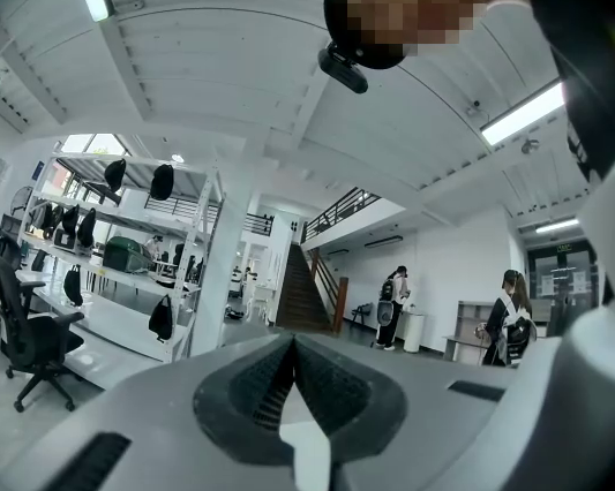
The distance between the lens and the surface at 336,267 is 228 in.
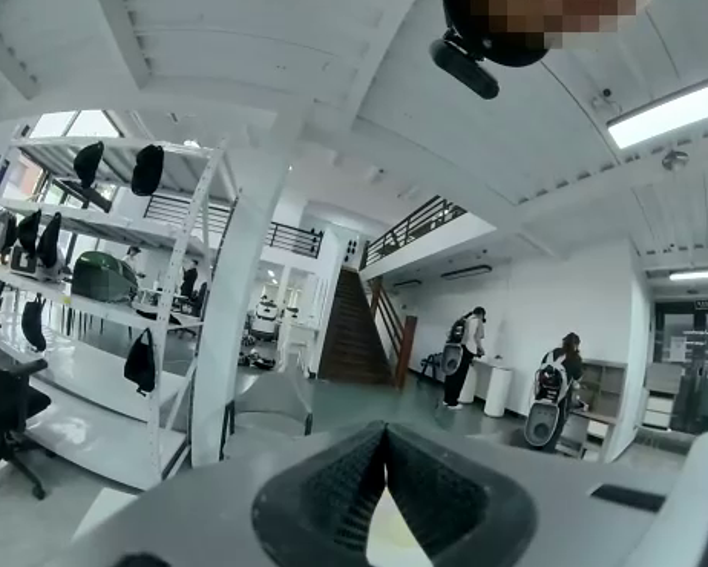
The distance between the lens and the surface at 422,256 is 150 in.
